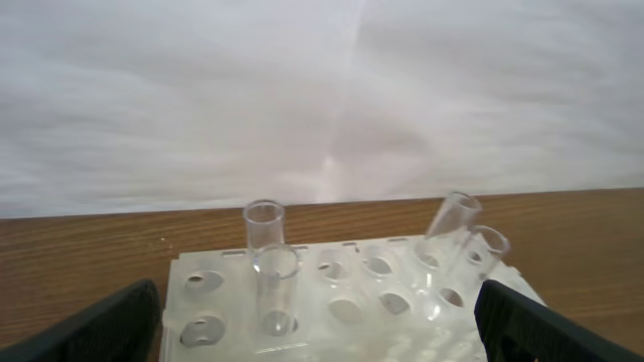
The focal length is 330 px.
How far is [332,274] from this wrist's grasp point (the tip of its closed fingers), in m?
0.072

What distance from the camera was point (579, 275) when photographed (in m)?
0.329

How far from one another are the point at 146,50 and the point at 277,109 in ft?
0.356

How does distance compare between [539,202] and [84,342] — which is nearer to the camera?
[84,342]

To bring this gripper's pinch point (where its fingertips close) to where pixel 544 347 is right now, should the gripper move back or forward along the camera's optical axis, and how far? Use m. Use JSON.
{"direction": "back", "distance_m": 0.030}

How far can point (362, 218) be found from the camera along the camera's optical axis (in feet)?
1.163

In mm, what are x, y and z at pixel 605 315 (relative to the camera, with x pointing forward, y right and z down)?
(291, 262, 120)

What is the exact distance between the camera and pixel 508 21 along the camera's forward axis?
0.976ft

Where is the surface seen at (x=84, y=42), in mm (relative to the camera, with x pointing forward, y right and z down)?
(224, -160, -97)

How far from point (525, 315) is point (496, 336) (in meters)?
0.014

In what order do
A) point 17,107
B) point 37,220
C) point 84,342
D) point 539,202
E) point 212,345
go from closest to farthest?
1. point 84,342
2. point 212,345
3. point 17,107
4. point 37,220
5. point 539,202

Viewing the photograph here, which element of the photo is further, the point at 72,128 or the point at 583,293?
the point at 583,293

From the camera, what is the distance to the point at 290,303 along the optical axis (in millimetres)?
153

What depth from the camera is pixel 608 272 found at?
33.9cm

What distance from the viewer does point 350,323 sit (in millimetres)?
159

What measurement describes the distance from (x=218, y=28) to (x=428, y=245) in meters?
0.210

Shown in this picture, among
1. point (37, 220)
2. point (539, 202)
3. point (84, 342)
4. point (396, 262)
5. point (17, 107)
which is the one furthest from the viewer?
point (539, 202)

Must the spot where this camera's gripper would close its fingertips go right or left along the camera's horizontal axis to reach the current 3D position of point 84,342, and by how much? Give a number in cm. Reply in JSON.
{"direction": "left", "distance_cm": 5.1}

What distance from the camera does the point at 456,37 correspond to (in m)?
0.293

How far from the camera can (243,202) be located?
1.111 feet

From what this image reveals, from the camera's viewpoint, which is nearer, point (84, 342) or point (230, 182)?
point (84, 342)

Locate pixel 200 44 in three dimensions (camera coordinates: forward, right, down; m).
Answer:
(0.243, -0.086, -0.103)

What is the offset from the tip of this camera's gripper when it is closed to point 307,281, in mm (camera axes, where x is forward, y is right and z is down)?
(66, -4, 14)

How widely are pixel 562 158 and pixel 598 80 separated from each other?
0.106m

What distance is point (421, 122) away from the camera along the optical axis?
338mm

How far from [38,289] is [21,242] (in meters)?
0.057

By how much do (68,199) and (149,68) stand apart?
147 millimetres
